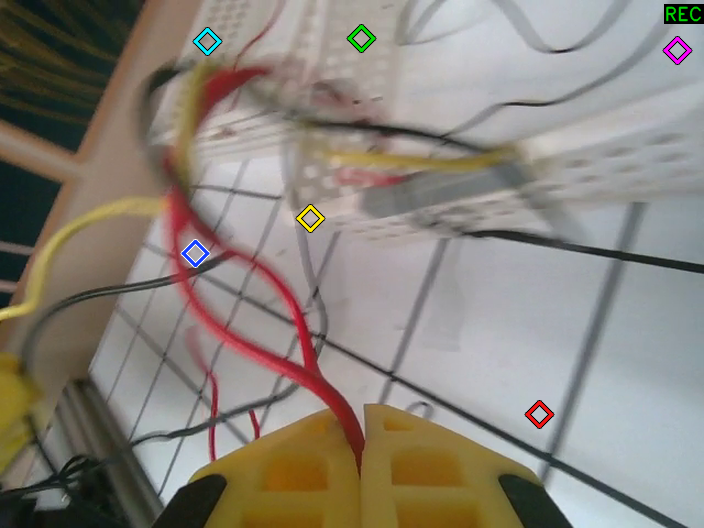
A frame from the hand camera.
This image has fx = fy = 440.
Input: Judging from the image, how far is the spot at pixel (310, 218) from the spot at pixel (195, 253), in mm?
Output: The spot at pixel (310, 218) and the spot at pixel (195, 253) sit about 311 millimeters from each other.
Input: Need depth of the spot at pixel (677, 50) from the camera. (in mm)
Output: Looking through the camera, the spot at pixel (677, 50) is about 210 millimeters away.
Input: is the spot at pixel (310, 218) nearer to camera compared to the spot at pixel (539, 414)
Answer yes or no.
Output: no
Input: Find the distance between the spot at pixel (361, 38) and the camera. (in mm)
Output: Measured from the camera, the spot at pixel (361, 38) is 354 millimeters away.
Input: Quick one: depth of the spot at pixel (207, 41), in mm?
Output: From the viewpoint of this photo, the spot at pixel (207, 41) is 529 millimeters away.
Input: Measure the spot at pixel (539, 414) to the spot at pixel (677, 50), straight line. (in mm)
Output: Taking depth into account, the spot at pixel (539, 414) and the spot at pixel (677, 50) are 190 millimeters apart.
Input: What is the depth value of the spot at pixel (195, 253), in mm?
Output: The camera is separated from the spot at pixel (195, 253) by 508 millimeters.
